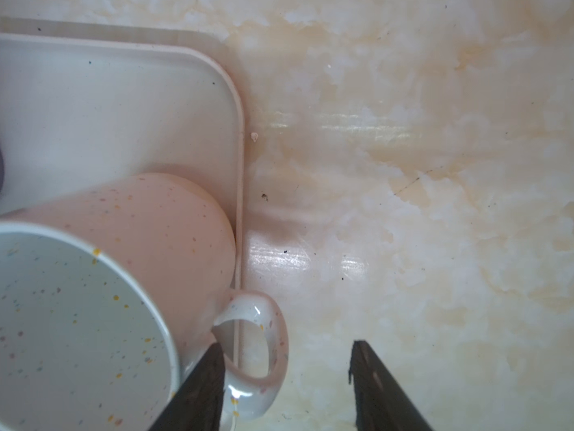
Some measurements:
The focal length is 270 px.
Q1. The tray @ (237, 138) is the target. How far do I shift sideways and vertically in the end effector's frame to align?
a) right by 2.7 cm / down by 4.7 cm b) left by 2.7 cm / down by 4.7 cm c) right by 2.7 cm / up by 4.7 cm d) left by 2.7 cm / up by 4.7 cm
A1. d) left by 2.7 cm / up by 4.7 cm

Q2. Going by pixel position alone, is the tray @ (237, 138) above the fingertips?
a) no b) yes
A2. b) yes

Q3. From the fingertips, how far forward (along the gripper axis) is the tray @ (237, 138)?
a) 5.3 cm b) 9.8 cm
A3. b) 9.8 cm

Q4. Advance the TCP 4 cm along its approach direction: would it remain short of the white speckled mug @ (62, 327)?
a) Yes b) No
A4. b) No

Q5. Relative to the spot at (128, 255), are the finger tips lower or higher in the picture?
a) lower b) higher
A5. a) lower

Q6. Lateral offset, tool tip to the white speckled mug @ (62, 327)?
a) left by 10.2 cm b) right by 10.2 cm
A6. a) left by 10.2 cm

